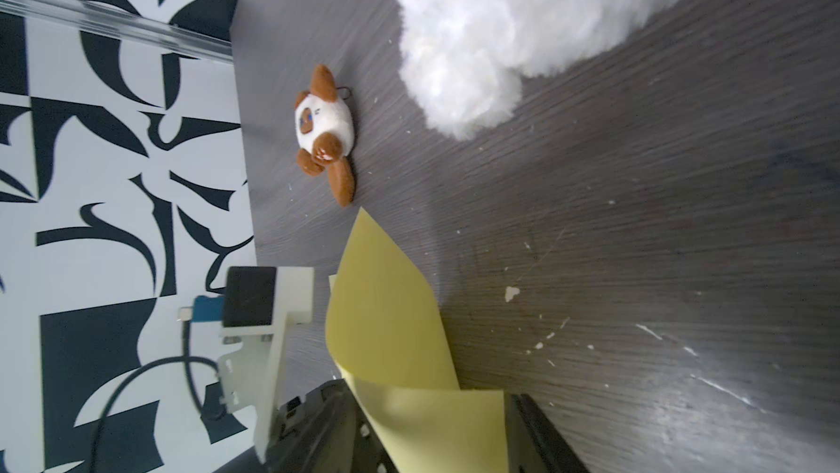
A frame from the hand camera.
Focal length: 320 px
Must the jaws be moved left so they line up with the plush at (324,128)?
Yes.

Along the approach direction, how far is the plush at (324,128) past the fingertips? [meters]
0.215 meters.

